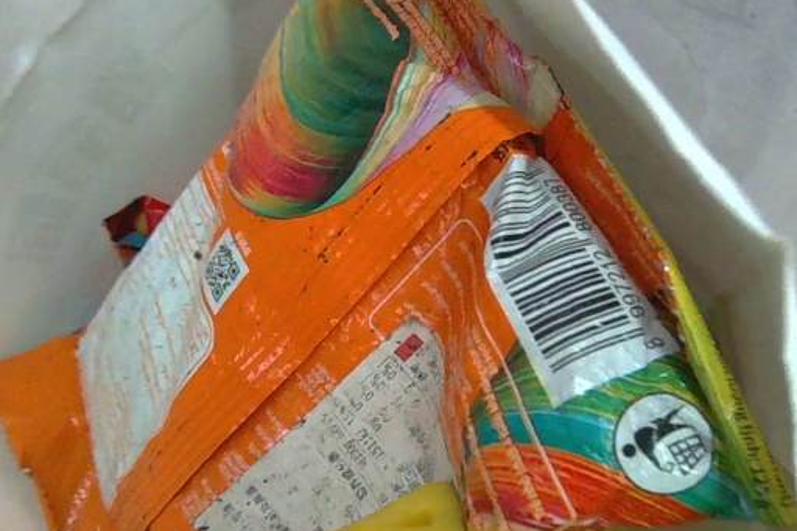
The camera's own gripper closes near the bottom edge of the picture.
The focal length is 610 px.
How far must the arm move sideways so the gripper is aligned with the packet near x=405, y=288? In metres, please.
0.011 m to the left
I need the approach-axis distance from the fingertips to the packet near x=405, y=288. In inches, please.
0.7 in
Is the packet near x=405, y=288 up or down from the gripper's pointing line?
up
